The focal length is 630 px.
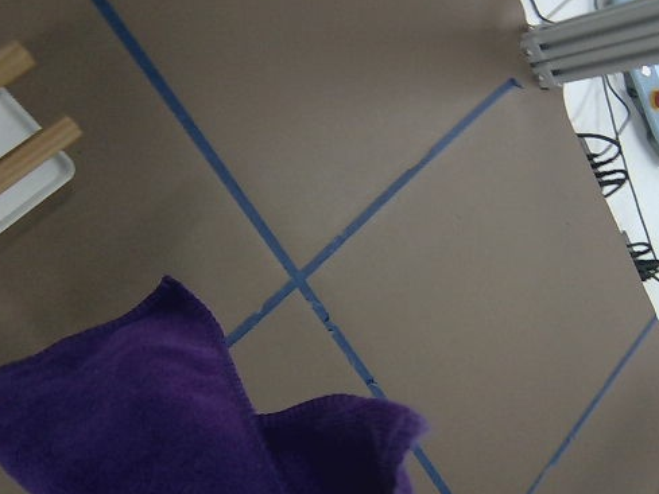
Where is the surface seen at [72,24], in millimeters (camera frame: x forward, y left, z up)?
(454, 183, 159)

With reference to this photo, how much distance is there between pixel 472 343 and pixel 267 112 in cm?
33.0

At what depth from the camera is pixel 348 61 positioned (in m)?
0.573

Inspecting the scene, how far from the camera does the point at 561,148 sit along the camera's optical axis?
2.402ft

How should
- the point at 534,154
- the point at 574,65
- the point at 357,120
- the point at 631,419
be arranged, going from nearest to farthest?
the point at 357,120
the point at 574,65
the point at 534,154
the point at 631,419

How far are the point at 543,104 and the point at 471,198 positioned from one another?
0.159m

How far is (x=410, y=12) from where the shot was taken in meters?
0.607

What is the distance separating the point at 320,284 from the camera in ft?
1.869

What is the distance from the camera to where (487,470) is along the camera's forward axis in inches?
27.22

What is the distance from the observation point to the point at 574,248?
753 mm

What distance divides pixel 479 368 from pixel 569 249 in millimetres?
195

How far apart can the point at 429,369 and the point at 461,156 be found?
8.82 inches

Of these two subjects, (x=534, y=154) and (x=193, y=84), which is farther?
(x=534, y=154)

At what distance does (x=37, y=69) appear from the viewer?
44.5cm

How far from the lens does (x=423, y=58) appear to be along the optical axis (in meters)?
0.618

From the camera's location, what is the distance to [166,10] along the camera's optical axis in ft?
1.601

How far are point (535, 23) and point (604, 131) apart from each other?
0.205 meters

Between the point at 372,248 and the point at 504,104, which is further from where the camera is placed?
the point at 504,104

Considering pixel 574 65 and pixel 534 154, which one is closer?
pixel 574 65

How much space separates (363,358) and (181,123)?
0.890ft

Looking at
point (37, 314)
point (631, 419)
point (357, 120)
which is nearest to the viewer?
point (37, 314)

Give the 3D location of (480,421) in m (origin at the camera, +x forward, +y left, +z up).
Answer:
(0.683, -0.165, -0.192)

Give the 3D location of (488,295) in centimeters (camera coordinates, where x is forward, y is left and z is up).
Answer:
(68.0, -17.4, -5.3)
